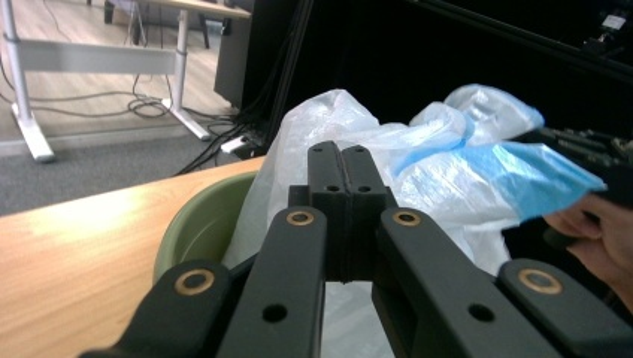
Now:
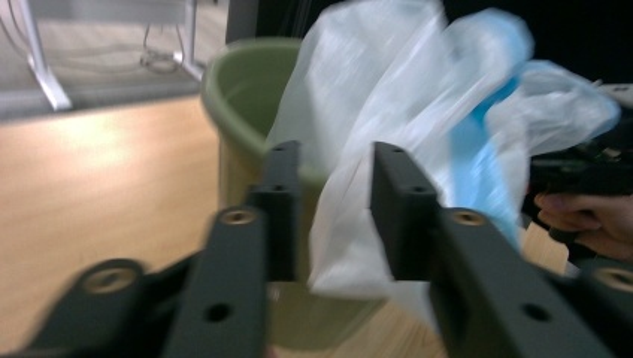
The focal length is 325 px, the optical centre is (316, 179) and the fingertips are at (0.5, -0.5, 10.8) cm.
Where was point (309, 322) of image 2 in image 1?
out of view
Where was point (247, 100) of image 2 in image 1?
[210, 233]
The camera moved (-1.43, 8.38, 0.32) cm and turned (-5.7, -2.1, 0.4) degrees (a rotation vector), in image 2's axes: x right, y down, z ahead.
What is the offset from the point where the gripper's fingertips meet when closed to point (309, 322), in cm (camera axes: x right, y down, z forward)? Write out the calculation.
Match in image 1: out of view, so can't triangulate
Estimated depth: about 23.9 cm
Right of the camera = (x - centre x) * depth / focal length = (309 - 316) * 23.9 / 325 = -0.5 cm
Down from the camera = (y - centre y) * depth / focal length = (322 - 179) * 23.9 / 325 = 10.5 cm
From the fingertips = (right, down, depth) - fingertips = (-0.5, 10.5, 23.9) - (0.5, -0.5, 10.8) = (-1.0, 11.0, 13.1) cm
Between the fingers? no
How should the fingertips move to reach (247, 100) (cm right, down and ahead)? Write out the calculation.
Match in image 1: (210, 233)
Lens distortion: small
Without the rotation = (210, 233) rotated by (5.7, 2.1, -0.4) degrees = (224, 200)
Shift in y = 200 - 100 = 100 px
Pixels from centre = 200 - 179 = 21 px
Depth = (focal length * move down - pixels from centre * move ahead) / shift = (325 * 8.38 - 21 * 0.32) / 100 = (2723.5 - 6.72) / 100 = 2716.78 / 100 = 27.2 cm
Right of the camera = (x - centre x) * depth / focal length = (247 - 316) * 27.2 / 325 = -5.8 cm
Down from the camera = (y - centre y) * depth / focal length = (100 - 179) * 27.2 / 325 = -6.6 cm
From the fingertips = (right, down, depth) - fingertips = (-5.8, -6.6, 27.2) - (0.5, -0.5, 10.8) = (-6.3, -6.1, 16.4) cm
Between the fingers? no
